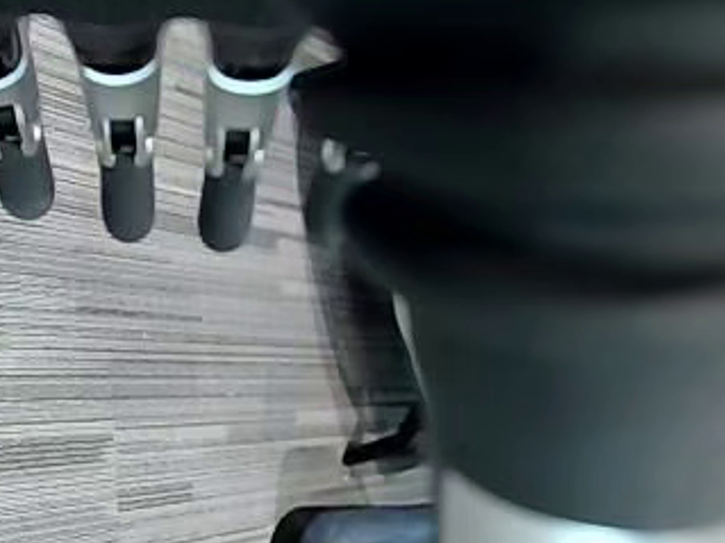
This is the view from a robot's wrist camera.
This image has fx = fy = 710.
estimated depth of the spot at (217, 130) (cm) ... 15.7
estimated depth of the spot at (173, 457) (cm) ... 80.9
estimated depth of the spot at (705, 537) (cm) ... 7.3
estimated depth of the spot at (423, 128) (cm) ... 6.6
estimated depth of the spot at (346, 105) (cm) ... 7.1
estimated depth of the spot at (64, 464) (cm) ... 69.6
